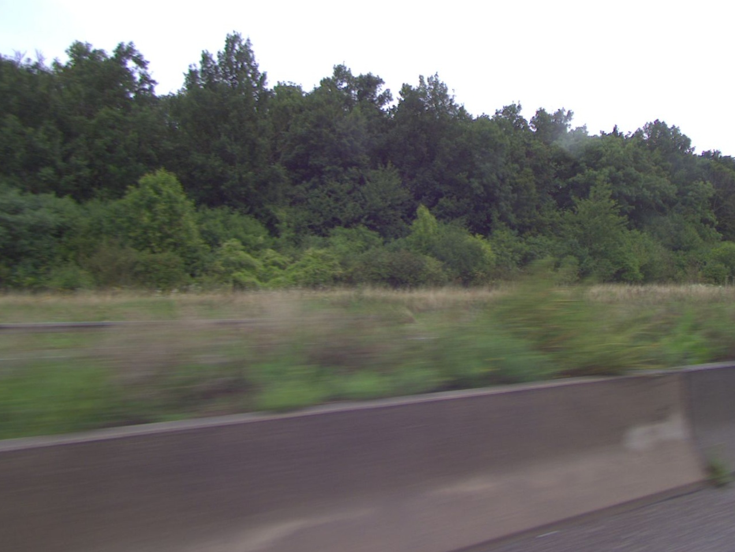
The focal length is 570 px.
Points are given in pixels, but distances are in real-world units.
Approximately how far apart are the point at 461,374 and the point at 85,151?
124 feet

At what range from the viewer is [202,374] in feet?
10.5

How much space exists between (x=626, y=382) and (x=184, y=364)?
2968mm

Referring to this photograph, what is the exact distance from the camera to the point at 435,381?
11.2 feet

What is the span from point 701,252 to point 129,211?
166ft

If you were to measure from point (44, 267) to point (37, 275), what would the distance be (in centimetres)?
99

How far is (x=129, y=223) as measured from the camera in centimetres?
3047

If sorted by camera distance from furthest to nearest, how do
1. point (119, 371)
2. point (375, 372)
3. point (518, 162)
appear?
point (518, 162), point (375, 372), point (119, 371)

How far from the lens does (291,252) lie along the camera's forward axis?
115 feet

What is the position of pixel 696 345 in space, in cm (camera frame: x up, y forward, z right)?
(-61, 508, 303)

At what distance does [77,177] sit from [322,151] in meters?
17.3

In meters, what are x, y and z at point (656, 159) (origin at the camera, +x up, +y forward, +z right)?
(13.87, 68.94, 36.04)

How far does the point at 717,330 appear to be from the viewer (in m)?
5.41

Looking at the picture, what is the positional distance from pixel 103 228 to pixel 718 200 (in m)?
71.2

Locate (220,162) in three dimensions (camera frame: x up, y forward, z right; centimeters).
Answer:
(746, 3923, -993)

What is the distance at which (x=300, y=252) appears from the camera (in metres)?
32.6

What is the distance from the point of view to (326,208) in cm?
4255

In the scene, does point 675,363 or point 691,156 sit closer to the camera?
point 675,363

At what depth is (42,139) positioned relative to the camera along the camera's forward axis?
1373 inches

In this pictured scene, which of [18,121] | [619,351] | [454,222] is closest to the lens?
[619,351]

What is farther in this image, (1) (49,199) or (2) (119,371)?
(1) (49,199)

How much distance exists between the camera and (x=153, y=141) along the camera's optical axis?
152 feet
